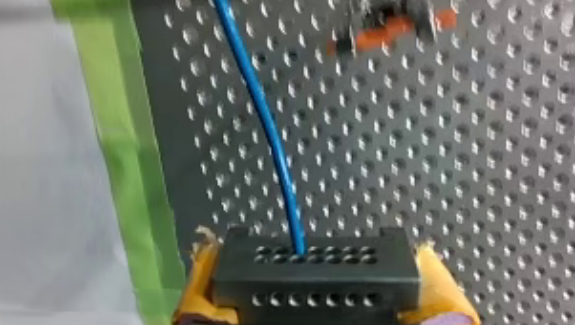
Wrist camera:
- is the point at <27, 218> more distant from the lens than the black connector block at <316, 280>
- yes
